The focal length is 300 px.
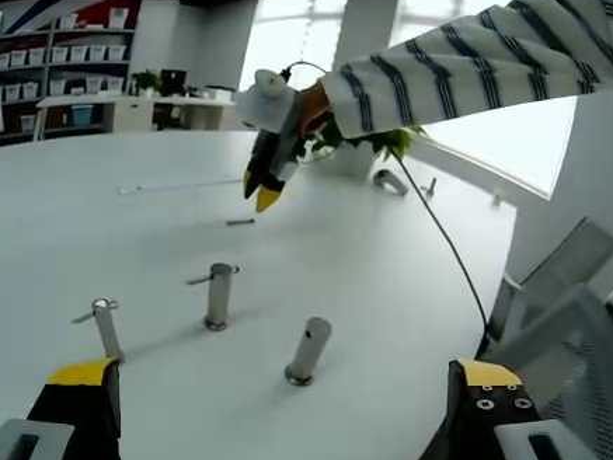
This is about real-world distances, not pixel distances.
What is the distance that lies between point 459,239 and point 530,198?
1.77 metres

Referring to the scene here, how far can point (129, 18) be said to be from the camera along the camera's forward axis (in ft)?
11.13

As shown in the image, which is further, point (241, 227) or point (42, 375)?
point (241, 227)

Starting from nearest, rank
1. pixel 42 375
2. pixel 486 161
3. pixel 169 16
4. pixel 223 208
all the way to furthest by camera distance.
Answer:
pixel 42 375 → pixel 223 208 → pixel 486 161 → pixel 169 16

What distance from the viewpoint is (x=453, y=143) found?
87.81 inches

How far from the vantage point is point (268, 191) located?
414 millimetres

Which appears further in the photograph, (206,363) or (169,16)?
(169,16)

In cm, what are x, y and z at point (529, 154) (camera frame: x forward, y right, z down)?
(179.4, 176.3, -58.6)

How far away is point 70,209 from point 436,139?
2584 millimetres

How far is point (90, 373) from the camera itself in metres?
0.08

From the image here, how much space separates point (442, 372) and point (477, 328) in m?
0.13

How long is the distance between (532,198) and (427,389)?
2.27 m

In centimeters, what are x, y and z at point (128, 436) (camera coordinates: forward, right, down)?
(14.0, -11.9, 14.4)

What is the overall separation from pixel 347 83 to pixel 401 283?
0.946ft

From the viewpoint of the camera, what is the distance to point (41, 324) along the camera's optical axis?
0.604 ft

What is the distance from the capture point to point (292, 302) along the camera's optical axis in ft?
1.08

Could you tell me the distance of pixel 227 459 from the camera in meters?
0.15

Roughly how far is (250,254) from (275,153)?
142 mm

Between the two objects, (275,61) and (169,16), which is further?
(169,16)

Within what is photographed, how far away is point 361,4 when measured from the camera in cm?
240.8

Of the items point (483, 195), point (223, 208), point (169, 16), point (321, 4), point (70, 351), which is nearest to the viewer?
point (70, 351)

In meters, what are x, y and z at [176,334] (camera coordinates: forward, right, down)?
(0.240, -0.117, 0.096)

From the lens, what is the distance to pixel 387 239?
1.832 feet
